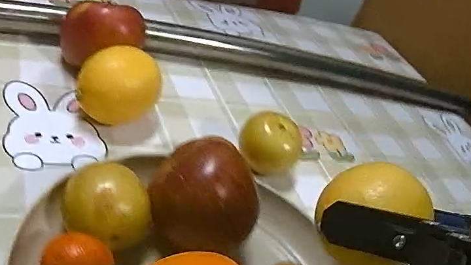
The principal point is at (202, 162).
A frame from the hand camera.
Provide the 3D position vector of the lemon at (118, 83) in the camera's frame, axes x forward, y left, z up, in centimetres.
(32.2, 4.6, 5.3)
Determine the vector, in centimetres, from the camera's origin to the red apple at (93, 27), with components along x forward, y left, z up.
(35.4, 7.1, 10.2)
